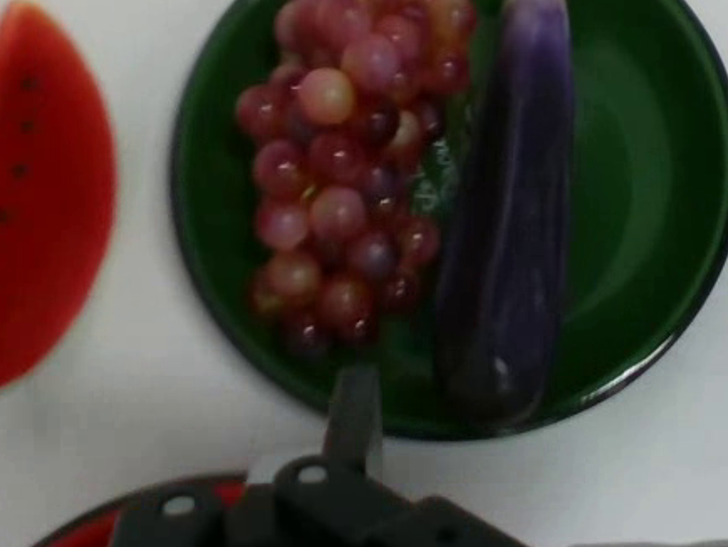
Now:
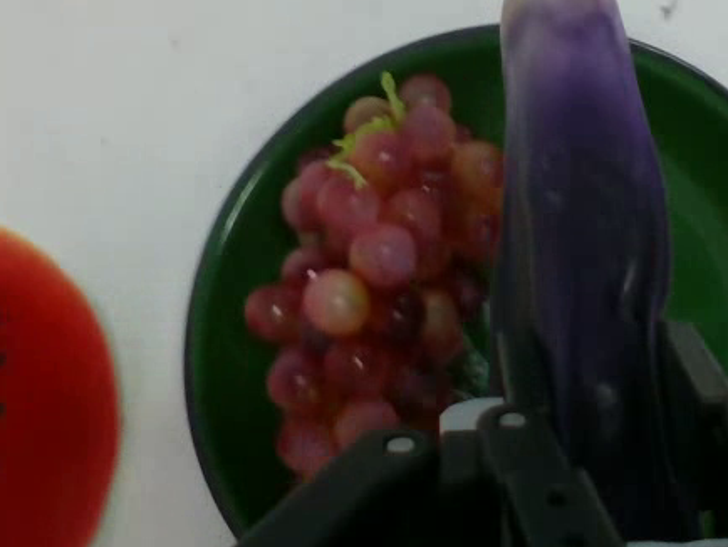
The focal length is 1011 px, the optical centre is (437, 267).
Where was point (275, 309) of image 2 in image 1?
[265, 106]
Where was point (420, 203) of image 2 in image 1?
[404, 27]
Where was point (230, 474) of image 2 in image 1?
[199, 246]
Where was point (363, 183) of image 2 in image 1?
[361, 2]
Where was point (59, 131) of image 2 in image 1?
out of view
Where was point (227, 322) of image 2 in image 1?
[211, 118]
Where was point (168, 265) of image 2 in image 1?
[151, 72]
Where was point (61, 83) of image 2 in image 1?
out of view
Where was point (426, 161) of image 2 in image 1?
out of view
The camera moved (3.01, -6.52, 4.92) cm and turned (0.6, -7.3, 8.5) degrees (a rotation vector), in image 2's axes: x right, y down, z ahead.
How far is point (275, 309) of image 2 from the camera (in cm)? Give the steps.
In image 1: (265, 106)
Lens distortion: small
With the camera's turn undone = (265, 106) rotated by (-0.6, 7.3, -8.5) degrees = (374, 136)
Shift in y = 136 - 309 = -173 px
Pixels from centre = 136 - 267 = -131 px
Depth = (focal length * move down - pixels from centre * move ahead) / shift = (1011 * (-6.52) - (-131) * 4.92) / (-173) = (-6591.72 - (-644.52)) / (-173) = -5947.2 / (-173) = 34.4 cm
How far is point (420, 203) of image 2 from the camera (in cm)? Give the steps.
In image 1: (404, 27)
Lens distortion: small
With the camera's turn undone = (404, 27) rotated by (-0.6, 7.3, -8.5) degrees = (498, 36)
Shift in y = 36 - 203 = -167 px
Pixels from centre = 36 - 267 = -231 px
Depth = (focal length * move down - pixels from centre * move ahead) / shift = (1011 * (-6.52) - (-231) * 4.92) / (-167) = (-6591.72 - (-1136.52)) / (-167) = -5455.2 / (-167) = 32.7 cm
